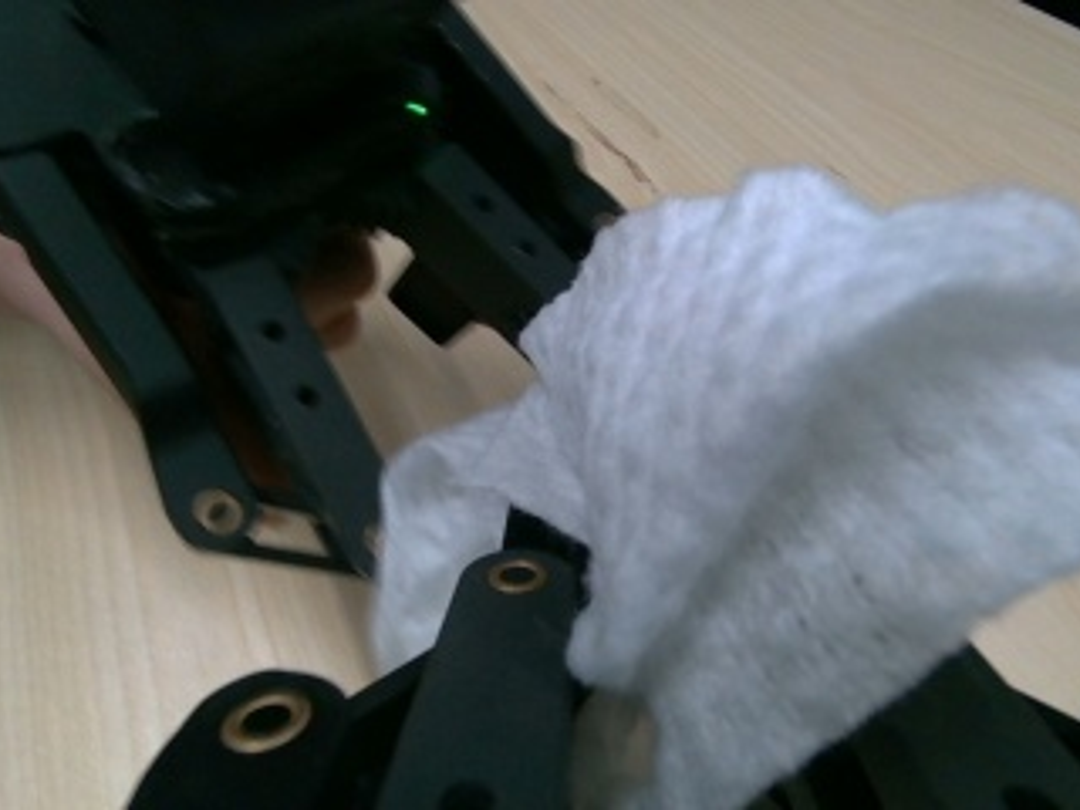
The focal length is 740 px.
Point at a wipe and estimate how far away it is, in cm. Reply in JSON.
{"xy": [835, 440], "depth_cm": 6.2}
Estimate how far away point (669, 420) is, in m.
0.070
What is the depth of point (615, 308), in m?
0.077
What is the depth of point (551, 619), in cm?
6.9
